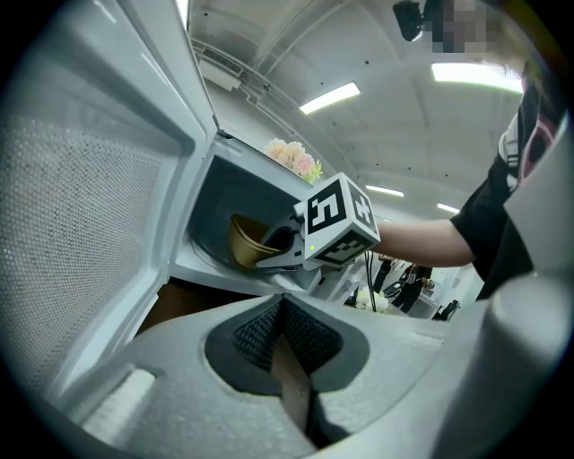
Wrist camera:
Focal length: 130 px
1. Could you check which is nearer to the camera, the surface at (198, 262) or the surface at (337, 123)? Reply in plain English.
The surface at (198, 262) is closer to the camera.
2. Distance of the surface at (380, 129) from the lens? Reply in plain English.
2.38 m.
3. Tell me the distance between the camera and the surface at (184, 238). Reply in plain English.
Close to 0.23 m.
